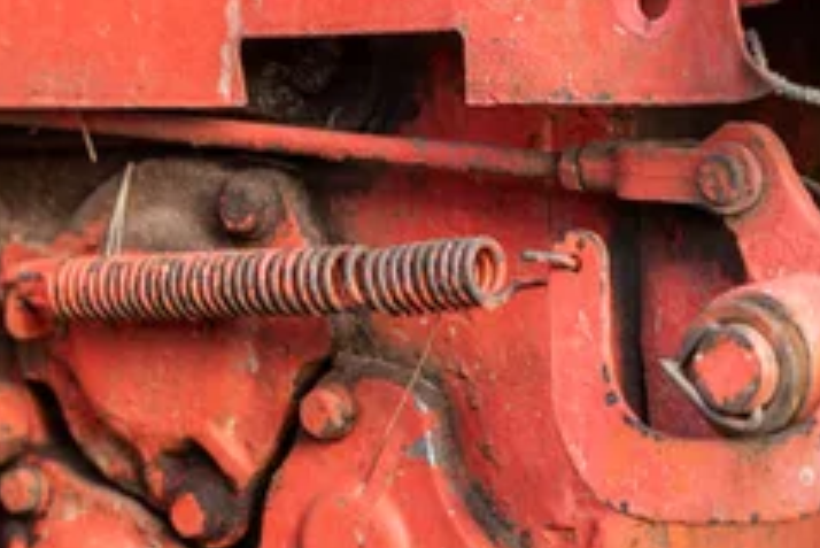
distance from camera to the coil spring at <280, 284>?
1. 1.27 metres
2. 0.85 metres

1

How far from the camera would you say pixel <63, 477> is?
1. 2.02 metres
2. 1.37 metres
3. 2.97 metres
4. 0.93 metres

2

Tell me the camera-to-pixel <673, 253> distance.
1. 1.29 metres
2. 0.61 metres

1

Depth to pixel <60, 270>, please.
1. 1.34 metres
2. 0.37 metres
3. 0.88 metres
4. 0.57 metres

1

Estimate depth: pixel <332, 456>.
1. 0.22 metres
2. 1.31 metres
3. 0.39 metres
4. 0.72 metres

2

